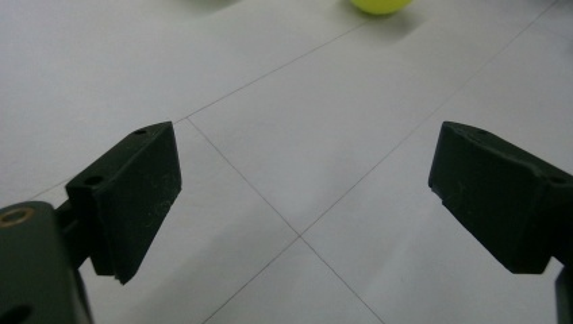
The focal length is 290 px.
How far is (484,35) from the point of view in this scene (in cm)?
24.9

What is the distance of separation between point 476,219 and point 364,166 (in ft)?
0.265

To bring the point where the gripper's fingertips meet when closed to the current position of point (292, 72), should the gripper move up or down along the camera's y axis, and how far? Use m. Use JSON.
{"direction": "up", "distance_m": 0.056}

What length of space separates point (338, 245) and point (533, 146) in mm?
146

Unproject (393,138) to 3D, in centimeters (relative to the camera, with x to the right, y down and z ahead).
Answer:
(6.3, -1.4, 17.2)

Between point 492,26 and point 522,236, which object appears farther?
point 492,26

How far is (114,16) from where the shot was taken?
0.215m

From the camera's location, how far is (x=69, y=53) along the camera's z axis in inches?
7.43

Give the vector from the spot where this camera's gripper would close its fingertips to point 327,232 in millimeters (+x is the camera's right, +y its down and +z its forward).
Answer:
(14, 37, 27)

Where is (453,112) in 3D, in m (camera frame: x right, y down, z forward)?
(0.109, -0.032, 0.190)

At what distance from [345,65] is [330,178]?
0.096 m

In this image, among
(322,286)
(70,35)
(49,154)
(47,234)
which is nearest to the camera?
(47,234)

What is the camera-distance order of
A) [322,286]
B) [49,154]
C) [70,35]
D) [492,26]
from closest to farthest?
[322,286], [49,154], [70,35], [492,26]

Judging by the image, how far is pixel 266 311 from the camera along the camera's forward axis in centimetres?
11.3

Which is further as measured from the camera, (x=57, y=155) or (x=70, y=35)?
(x=70, y=35)

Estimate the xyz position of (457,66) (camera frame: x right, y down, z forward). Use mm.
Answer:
(129, -72, 219)

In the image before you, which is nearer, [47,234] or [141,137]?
[47,234]

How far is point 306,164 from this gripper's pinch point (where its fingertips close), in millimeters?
49

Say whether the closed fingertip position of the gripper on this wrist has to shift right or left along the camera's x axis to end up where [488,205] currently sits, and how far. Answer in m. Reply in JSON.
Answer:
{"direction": "right", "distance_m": 0.047}

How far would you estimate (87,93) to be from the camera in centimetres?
17.0

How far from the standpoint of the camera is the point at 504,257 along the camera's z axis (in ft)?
0.231

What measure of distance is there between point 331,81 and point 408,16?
0.393ft

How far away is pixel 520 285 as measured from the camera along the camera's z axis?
0.429ft

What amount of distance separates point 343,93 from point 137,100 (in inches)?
4.96

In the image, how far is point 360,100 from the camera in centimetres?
18.7

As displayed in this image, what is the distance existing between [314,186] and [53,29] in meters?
0.210

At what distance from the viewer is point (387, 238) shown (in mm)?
136
